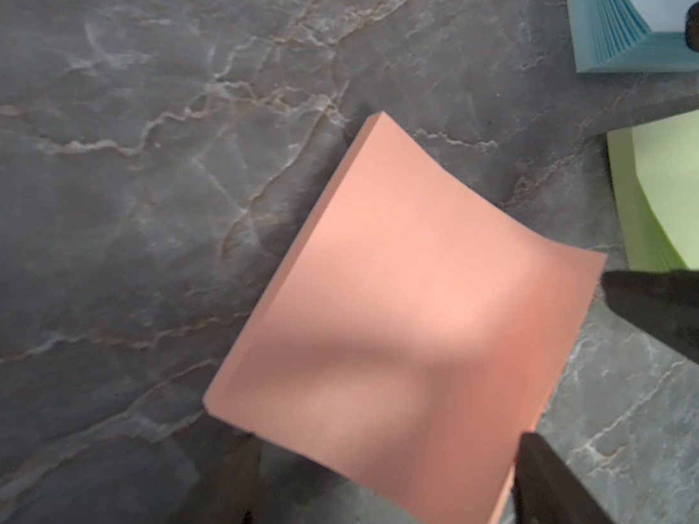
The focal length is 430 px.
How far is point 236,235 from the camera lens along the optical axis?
103mm

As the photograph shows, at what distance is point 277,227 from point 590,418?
12.7 cm

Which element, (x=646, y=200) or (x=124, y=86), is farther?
(x=646, y=200)

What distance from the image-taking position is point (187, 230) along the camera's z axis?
9.9 cm

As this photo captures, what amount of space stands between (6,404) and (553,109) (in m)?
0.165

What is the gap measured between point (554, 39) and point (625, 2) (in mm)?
23

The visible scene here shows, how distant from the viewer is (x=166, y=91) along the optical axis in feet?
0.315

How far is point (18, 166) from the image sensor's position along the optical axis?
87mm

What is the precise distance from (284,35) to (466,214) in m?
0.068

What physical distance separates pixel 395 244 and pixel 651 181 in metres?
0.105

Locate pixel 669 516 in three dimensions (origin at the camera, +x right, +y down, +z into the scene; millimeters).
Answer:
(127, 93, 171)

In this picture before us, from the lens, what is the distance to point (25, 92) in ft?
0.284

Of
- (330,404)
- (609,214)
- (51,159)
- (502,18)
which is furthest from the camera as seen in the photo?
(609,214)

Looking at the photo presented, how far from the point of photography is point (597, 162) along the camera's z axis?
0.152 metres

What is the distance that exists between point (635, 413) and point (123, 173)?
18.6cm

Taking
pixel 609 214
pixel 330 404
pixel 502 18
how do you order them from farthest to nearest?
pixel 609 214, pixel 502 18, pixel 330 404

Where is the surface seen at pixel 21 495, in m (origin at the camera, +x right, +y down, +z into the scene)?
(-0.062, 0.041, 0.090)

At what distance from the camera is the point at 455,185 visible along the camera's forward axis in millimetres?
123

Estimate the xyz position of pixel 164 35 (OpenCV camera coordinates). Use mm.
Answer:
(-42, -48, 95)

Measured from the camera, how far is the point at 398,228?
11.7 cm

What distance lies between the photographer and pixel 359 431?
0.113 m

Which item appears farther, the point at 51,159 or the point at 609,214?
the point at 609,214

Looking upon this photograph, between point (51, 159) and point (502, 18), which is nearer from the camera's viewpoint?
point (51, 159)
